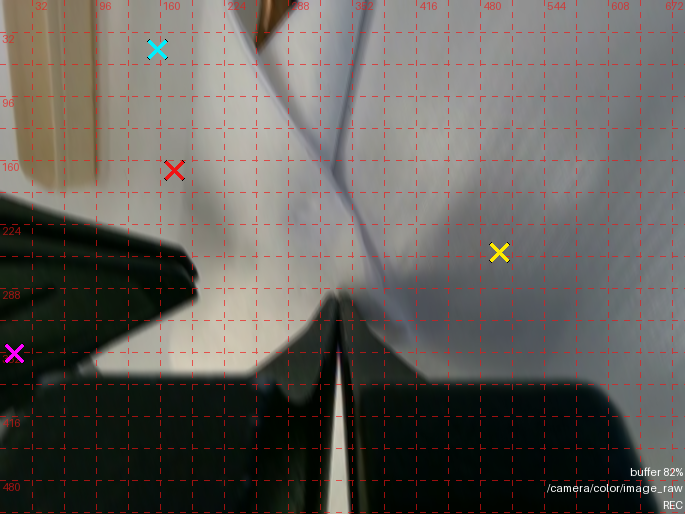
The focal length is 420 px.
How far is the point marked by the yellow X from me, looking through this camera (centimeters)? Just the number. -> 11.7
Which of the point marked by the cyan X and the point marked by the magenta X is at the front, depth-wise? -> point marked by the magenta X
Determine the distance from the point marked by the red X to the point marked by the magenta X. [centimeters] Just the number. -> 10.5
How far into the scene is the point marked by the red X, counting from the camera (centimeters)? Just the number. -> 19.3
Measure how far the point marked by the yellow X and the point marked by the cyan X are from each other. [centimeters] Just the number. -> 16.8
